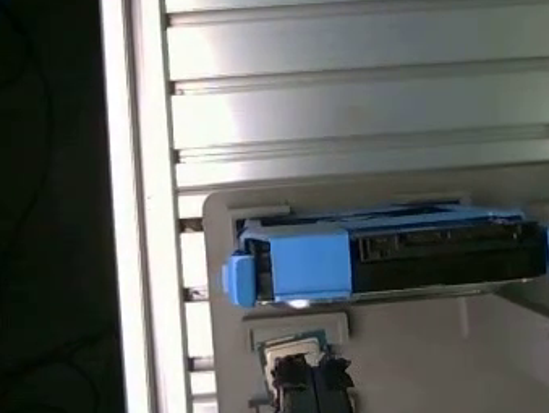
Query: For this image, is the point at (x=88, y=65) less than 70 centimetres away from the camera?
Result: No
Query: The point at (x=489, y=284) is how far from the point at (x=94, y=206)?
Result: Around 102.1 centimetres.
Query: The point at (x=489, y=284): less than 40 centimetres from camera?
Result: Yes
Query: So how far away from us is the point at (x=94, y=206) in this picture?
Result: Its depth is about 116.1 centimetres.
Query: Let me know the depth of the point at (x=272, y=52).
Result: 36.3 centimetres, roughly.
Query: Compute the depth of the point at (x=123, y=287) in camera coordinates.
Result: Close to 36.6 centimetres.
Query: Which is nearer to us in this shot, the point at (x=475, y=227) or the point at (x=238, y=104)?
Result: Should be the point at (x=475, y=227).
